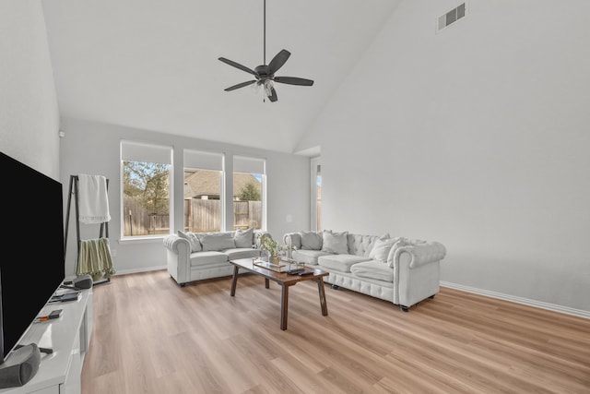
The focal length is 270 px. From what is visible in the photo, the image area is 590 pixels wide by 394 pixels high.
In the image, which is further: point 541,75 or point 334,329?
point 541,75

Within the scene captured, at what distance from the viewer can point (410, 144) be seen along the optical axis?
16.4 ft

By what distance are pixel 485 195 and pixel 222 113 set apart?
485 cm

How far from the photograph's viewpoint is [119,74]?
4.25m

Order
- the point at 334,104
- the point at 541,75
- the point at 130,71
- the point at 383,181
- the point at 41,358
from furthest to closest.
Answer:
the point at 334,104 → the point at 383,181 → the point at 130,71 → the point at 541,75 → the point at 41,358

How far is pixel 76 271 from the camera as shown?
414cm

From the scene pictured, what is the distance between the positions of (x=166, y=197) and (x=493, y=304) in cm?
588

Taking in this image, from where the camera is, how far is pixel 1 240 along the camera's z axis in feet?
3.82

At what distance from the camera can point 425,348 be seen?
2539 mm

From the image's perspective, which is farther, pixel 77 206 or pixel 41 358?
pixel 77 206

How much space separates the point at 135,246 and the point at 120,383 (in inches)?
146

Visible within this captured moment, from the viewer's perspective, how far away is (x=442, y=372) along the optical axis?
218 cm

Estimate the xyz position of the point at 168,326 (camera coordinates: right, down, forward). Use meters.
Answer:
(-1.38, 1.41, 2.99)

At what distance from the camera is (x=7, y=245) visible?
1235mm

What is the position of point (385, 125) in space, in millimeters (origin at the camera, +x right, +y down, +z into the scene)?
(1797, -1405, 5422)

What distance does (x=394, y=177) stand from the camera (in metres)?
5.28

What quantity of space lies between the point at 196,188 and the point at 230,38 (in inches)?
123

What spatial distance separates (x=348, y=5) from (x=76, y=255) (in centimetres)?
627

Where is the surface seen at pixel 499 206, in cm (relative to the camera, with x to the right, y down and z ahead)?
(295, 13, 396)

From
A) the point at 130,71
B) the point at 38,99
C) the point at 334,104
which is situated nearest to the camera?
the point at 38,99

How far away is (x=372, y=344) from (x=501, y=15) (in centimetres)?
475

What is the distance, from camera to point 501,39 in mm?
3912
